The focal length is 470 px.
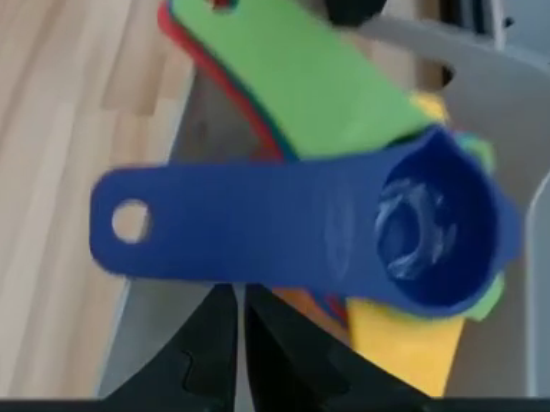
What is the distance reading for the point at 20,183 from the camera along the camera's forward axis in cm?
20.8

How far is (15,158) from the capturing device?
211mm

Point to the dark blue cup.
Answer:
(374, 233)

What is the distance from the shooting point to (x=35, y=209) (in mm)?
206

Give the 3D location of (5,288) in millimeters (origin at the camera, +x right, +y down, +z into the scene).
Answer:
(-119, 36, 189)

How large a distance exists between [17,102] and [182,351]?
205 millimetres

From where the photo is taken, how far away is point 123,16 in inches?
10.20

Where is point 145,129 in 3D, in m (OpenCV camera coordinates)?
(-0.069, -0.041, 0.240)

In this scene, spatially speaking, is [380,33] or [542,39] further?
[542,39]

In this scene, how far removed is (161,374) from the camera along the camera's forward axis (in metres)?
0.062

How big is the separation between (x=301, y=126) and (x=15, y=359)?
0.157 meters

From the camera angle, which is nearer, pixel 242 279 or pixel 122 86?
pixel 242 279

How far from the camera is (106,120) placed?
234mm

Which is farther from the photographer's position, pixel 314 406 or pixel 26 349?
pixel 26 349

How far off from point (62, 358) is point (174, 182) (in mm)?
124

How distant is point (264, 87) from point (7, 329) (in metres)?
0.153

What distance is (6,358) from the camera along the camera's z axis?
18.0 cm

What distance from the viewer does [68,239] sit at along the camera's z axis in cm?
20.7
